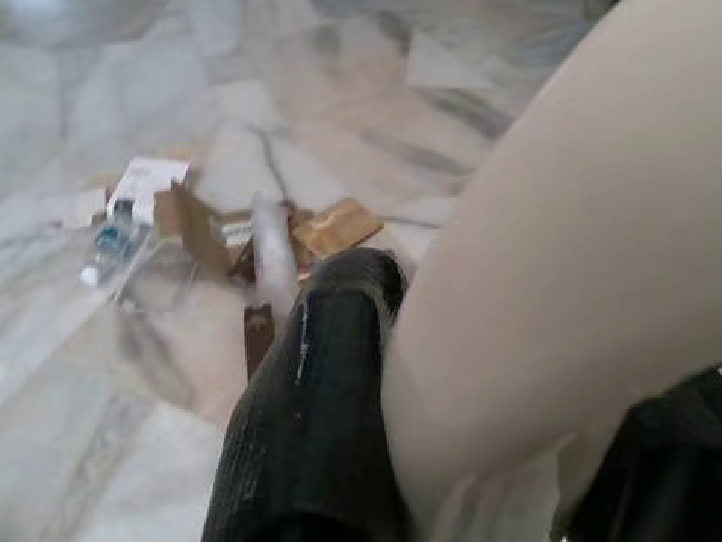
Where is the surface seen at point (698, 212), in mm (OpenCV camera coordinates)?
(33, -6, 60)

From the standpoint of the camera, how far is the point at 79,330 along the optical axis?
0.936 metres

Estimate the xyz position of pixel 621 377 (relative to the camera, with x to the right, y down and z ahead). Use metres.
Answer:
(0.031, 0.013, 0.071)

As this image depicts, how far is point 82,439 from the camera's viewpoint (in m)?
0.831

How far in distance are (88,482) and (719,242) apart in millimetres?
873

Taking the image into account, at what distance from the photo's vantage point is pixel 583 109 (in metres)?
0.067

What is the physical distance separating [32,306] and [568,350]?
3.405 ft

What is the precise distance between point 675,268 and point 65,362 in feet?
3.168

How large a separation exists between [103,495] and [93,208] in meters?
0.513

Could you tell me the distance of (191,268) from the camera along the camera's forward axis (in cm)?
101.4

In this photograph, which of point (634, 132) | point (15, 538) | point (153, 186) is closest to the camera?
point (634, 132)

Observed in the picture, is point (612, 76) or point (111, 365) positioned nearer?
point (612, 76)

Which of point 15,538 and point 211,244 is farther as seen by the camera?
point 211,244

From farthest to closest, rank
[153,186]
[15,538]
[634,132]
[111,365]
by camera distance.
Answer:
[153,186] > [111,365] > [15,538] > [634,132]

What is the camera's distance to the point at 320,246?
101.7 centimetres

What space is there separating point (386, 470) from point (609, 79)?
0.049 m

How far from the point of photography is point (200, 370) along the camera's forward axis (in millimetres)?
895

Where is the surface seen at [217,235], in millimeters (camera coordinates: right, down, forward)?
(-237, -59, 1030)

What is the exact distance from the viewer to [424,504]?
69mm

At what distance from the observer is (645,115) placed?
0.062m

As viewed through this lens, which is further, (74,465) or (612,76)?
(74,465)

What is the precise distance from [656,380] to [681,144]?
1.12 inches

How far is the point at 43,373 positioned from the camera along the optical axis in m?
0.892
